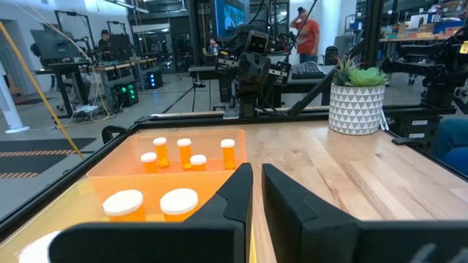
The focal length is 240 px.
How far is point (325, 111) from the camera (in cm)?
77.2
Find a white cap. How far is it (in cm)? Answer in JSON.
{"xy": [179, 200], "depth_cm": 28.3}
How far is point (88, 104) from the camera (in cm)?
398.8
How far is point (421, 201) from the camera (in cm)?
35.4
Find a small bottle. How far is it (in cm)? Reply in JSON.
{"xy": [159, 142], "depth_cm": 48.9}
